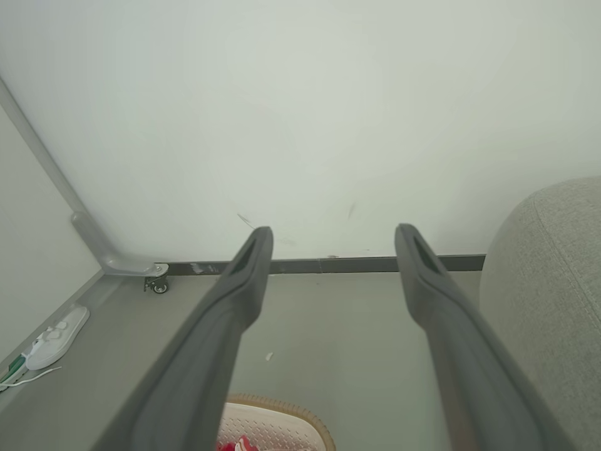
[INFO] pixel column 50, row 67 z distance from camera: 0.637 m
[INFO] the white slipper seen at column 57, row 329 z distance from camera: 0.778 m
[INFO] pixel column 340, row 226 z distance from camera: 0.699 m
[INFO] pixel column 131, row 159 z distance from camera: 0.727 m
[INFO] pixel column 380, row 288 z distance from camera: 0.712 m
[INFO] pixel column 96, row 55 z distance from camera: 0.597 m
